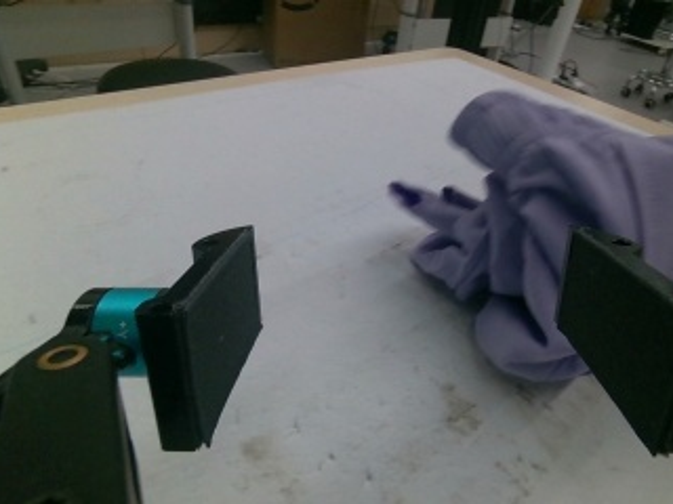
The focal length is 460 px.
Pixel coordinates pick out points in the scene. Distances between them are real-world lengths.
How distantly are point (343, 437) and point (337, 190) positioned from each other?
16.6 centimetres

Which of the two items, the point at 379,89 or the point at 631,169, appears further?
the point at 379,89

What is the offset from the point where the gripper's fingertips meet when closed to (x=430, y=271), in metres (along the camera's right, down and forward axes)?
(0.029, 0.002, 0.112)

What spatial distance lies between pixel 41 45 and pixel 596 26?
12.643ft

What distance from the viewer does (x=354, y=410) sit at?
170mm

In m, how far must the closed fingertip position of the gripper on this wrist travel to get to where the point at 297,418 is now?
0.081

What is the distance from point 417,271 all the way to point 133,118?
24.4 cm

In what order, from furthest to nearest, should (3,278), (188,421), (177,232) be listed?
(177,232) > (3,278) > (188,421)

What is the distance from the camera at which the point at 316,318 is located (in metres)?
0.204

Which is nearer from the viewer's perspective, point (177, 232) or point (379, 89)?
point (177, 232)

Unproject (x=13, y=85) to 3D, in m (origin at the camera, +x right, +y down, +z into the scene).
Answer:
(-0.976, -0.508, 1.447)

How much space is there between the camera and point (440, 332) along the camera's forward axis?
0.667 ft

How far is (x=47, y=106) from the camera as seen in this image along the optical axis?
0.347 m

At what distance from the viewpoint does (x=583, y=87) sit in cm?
278.7

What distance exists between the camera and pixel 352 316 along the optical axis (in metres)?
0.207

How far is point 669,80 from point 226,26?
9.077 ft

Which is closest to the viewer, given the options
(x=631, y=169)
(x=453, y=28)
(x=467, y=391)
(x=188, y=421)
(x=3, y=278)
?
(x=188, y=421)

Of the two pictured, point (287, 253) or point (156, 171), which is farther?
point (156, 171)

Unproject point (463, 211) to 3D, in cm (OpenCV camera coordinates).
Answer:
(6.1, -2.0, 21.5)

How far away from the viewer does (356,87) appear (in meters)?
0.444

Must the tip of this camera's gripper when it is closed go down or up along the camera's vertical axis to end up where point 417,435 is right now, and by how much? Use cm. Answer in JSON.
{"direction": "down", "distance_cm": 5.9}

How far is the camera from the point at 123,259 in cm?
22.4

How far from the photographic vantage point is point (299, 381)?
178 millimetres

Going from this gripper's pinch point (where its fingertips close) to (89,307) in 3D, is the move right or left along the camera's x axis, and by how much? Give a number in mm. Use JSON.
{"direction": "left", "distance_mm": 60}

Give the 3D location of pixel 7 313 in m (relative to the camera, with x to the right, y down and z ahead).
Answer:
(-0.132, 0.025, 0.193)

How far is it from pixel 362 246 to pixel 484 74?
1.264ft

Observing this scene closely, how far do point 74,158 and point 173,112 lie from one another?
0.090 m
